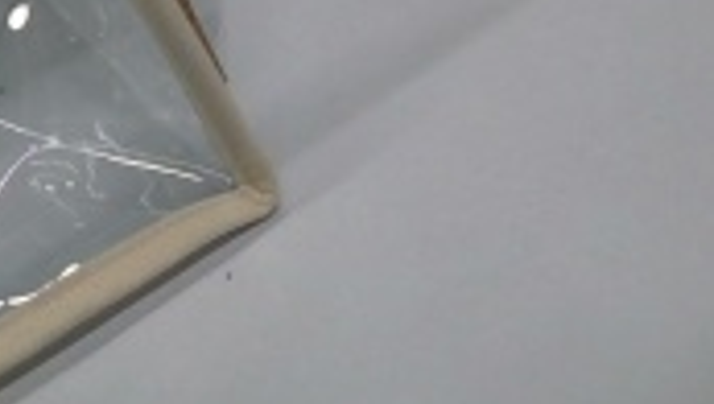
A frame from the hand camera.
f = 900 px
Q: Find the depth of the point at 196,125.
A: 25.1 cm
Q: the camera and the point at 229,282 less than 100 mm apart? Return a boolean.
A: false
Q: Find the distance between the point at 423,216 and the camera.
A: 21.1 cm
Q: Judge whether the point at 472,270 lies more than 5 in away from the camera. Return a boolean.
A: true
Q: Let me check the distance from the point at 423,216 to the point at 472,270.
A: 2.1 cm
